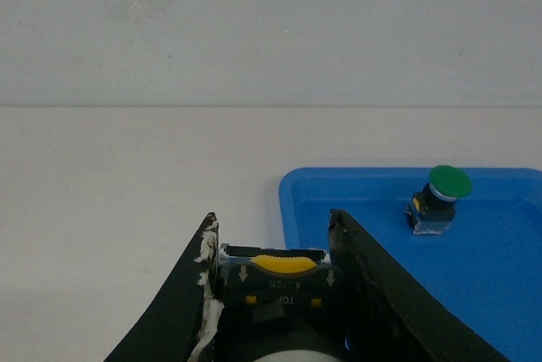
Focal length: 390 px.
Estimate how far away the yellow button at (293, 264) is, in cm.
8.4
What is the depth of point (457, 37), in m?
0.557
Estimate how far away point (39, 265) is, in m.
0.376
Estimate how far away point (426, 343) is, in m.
0.060
